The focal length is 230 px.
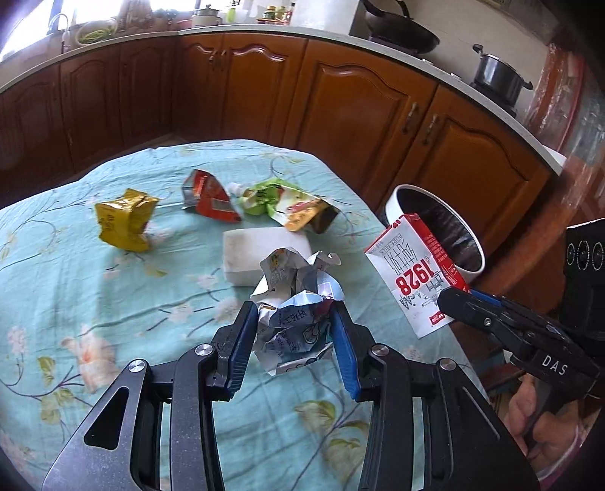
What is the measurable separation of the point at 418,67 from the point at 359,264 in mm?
629

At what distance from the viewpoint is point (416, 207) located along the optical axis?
41.0 cm

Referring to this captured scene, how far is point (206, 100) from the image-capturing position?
3.256 ft

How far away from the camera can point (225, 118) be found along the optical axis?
0.994m

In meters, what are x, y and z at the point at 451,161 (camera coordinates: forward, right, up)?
(0.561, 0.496, 0.268)

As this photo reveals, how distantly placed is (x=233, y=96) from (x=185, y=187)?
0.921 m

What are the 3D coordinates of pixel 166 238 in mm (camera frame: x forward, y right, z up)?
(229, -135, 10)

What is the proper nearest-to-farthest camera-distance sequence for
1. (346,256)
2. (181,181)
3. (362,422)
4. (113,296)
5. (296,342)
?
(296,342), (362,422), (113,296), (346,256), (181,181)

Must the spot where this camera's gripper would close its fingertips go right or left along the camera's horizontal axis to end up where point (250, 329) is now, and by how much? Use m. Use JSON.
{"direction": "left", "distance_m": 0.018}

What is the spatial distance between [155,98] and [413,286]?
5.192 feet

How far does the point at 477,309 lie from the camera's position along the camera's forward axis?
105 mm

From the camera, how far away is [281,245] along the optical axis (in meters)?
0.215

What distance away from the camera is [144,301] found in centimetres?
17.7

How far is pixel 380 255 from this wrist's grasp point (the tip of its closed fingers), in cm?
8.3

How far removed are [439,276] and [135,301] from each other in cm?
24.7

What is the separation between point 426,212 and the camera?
41.2cm

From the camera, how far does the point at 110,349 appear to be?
5.37 inches

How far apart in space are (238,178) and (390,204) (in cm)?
23.5

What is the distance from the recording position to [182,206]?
10.52 inches

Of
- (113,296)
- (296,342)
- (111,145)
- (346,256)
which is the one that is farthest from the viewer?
(111,145)

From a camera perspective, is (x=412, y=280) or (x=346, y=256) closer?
(x=412, y=280)

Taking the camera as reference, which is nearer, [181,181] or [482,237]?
[181,181]

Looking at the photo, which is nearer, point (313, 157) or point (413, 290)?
point (413, 290)

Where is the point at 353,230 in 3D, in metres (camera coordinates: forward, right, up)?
(0.302, 0.083, 0.023)

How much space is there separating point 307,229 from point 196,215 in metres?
0.134

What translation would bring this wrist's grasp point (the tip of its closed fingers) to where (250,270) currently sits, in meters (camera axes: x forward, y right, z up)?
(0.063, -0.033, 0.016)

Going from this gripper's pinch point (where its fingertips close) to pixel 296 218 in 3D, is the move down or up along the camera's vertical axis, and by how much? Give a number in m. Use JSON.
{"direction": "up", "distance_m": 0.065}
